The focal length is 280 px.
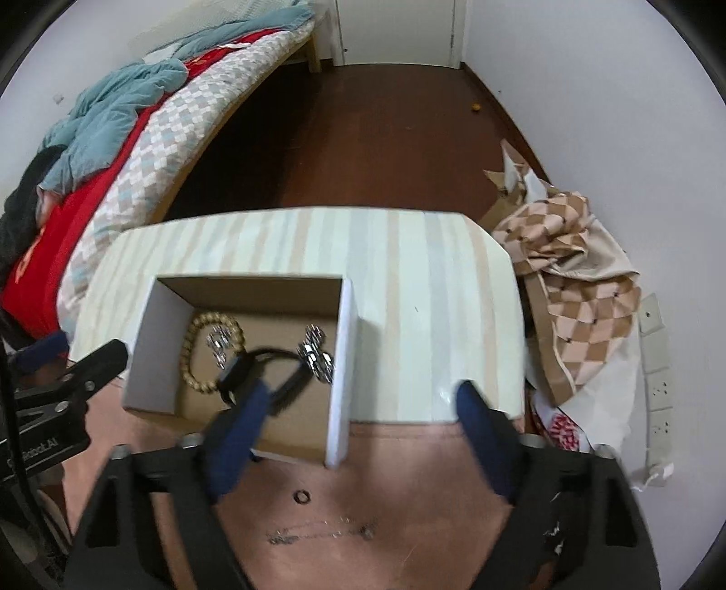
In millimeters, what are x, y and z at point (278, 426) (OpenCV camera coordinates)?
(-69, 99, 213)

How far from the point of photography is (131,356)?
170 millimetres

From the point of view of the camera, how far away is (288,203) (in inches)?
35.89

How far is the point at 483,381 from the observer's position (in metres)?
0.216

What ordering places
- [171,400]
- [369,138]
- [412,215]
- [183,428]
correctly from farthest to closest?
[369,138] → [412,215] → [171,400] → [183,428]

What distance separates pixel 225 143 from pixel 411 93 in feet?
3.462

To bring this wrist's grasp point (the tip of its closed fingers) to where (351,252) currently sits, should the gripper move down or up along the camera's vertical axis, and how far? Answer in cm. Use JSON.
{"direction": "up", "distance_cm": 9.2}

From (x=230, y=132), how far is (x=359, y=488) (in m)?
1.640

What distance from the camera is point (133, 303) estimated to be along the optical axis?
0.273 m

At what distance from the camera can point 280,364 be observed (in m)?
0.233

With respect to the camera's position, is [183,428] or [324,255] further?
[324,255]

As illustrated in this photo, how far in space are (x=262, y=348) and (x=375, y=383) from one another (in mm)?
97

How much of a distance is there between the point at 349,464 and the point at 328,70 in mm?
2272

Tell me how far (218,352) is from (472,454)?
9.59 inches

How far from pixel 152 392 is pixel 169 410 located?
0.033m

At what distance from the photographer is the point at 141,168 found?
0.388 m

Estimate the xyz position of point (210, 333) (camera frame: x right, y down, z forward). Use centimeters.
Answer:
(-14.8, 2.5, 24.7)

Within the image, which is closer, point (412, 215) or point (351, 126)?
point (412, 215)

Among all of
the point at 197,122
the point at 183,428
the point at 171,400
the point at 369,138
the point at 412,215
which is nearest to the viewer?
the point at 183,428

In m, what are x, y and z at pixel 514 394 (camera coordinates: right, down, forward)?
(0.133, 0.075, 0.209)

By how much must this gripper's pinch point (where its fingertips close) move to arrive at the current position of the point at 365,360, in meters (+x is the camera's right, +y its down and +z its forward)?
(0.003, 0.007, 0.104)

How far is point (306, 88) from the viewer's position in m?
1.342

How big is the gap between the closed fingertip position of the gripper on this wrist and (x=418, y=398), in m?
0.105

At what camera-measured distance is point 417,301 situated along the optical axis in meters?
0.248

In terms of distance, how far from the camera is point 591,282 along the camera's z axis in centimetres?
46.2

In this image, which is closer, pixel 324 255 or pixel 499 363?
pixel 499 363

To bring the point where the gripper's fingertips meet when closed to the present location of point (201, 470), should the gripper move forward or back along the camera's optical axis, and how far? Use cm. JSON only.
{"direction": "back", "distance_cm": 6.9}
